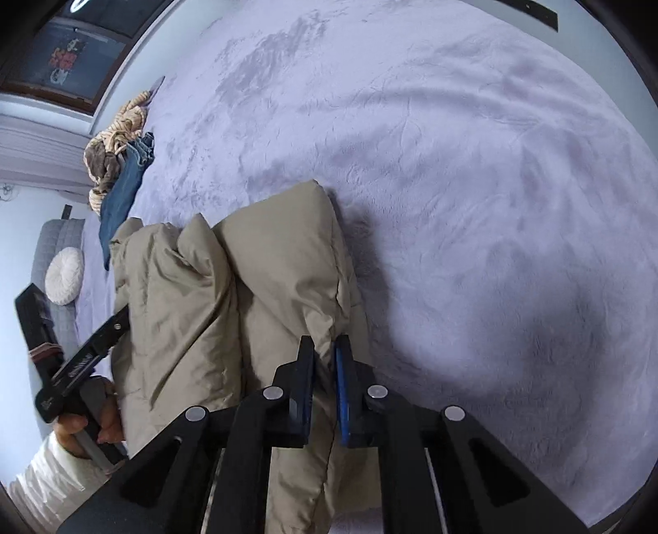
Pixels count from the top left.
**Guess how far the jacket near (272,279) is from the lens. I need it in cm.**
13.7 centimetres

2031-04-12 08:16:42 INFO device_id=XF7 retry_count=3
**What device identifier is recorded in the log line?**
The recorded device identifier is XF7.

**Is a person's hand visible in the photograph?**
Yes, a hand is visible on the left side of the photograph.

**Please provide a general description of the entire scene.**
A folded khaki padded garment lies on a pale lavender, plush-looking cover, with the black jaws of a gripper reaching toward it from the bottom of the view. At the left, a hand extending from a white sleeve holds another black gripper device. Other fabric items, including a dark blue one and a beige one, lie near the upper left, and a window is visible in the corner.

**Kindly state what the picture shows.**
The picture shows a folded khaki padded garment on a lavender plush surface, with a black gripper positioned over it and a person holding a second one at the left.

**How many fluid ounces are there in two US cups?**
There are 16 US fluid ounces in two US cups.

